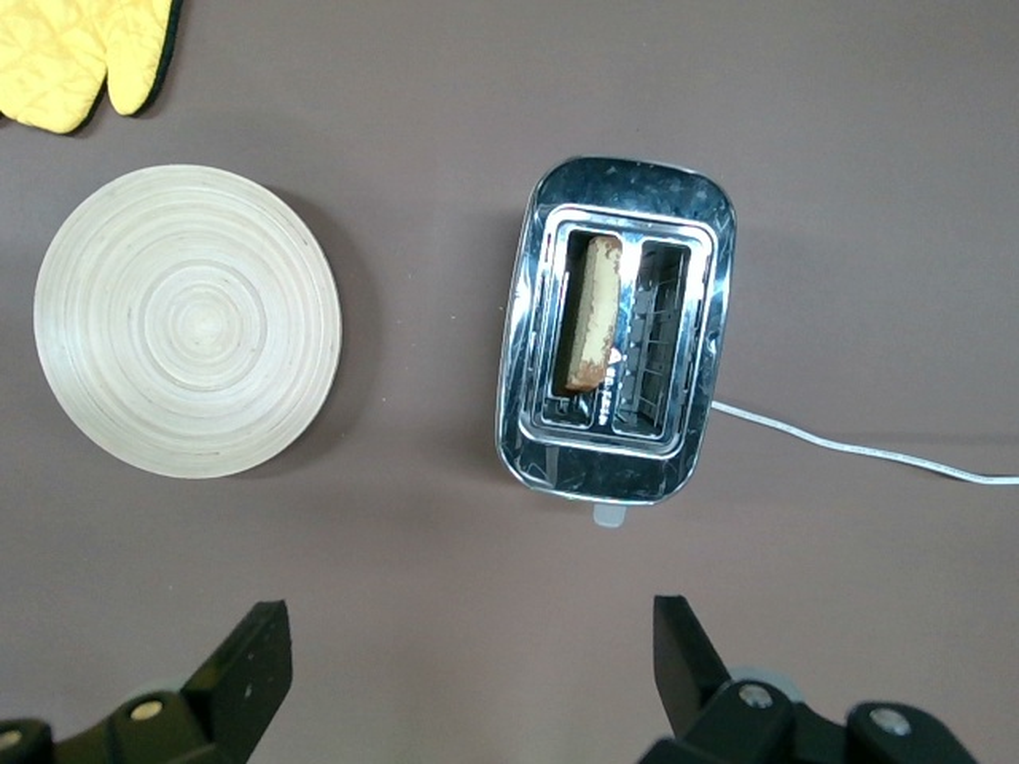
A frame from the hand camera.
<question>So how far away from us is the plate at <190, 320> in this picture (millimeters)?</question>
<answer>617 mm from the camera.</answer>
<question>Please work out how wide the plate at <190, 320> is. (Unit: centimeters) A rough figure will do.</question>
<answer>I'd say 30 cm.</answer>
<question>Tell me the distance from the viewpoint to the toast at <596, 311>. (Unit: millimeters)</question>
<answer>The depth is 400 mm.</answer>
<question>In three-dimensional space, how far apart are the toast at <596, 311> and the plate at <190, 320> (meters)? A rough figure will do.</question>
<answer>I get 0.44 m.</answer>
